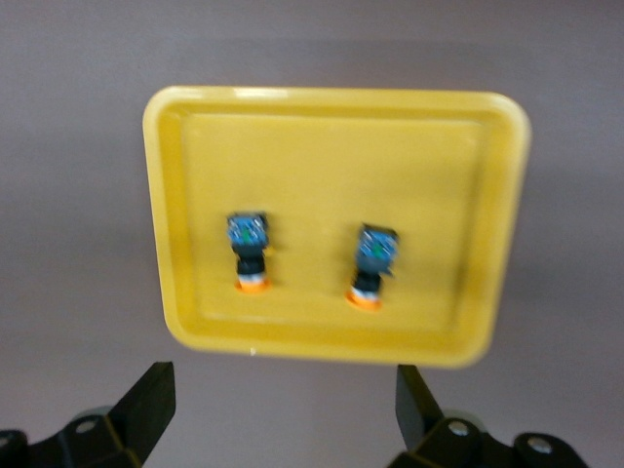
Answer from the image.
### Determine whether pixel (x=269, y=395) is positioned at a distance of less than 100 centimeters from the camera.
yes

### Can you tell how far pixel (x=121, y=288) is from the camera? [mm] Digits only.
418

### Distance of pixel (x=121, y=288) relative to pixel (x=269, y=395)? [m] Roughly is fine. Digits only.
0.21

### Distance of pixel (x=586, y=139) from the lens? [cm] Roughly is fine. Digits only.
33

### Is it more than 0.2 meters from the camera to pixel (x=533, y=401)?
yes

